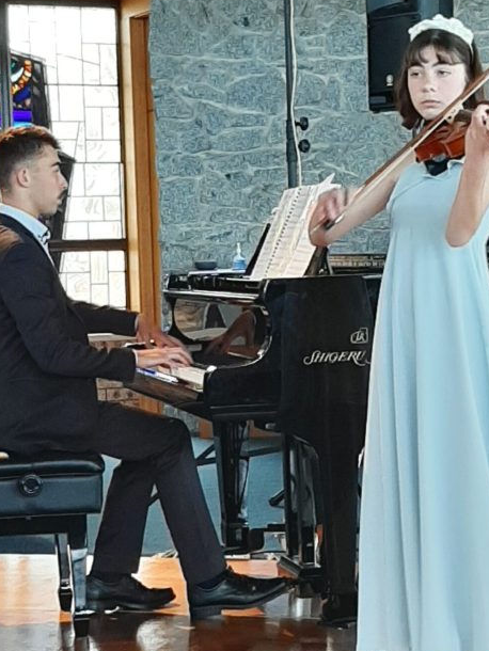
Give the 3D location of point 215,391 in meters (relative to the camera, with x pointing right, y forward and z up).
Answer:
(-0.08, 4.20, -0.18)

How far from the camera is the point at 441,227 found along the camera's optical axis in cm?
354

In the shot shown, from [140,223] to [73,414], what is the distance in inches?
236

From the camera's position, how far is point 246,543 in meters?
5.01

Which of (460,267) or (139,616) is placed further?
(139,616)

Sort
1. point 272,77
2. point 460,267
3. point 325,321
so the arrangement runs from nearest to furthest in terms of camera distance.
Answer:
point 460,267 < point 325,321 < point 272,77

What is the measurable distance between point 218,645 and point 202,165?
17.1 ft

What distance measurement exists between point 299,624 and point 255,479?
394cm

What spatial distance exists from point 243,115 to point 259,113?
0.31 feet

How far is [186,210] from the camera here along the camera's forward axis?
30.0 ft

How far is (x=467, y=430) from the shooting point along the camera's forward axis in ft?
11.5

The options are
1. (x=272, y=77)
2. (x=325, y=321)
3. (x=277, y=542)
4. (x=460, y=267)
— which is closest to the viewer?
(x=460, y=267)

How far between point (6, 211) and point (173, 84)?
15.8ft

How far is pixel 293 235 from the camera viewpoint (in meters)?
4.38

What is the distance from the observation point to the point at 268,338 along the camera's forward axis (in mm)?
4250

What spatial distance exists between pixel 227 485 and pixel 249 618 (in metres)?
0.52

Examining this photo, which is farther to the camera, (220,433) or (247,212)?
(247,212)

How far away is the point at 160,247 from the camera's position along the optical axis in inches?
371

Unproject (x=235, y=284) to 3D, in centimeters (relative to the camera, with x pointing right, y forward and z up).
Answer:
(-3, 454, 12)

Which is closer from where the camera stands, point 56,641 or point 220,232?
point 56,641

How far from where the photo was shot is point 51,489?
14.2 ft

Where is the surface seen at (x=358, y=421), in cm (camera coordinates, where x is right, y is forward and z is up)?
(31, 423, -26)

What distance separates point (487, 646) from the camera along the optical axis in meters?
3.49
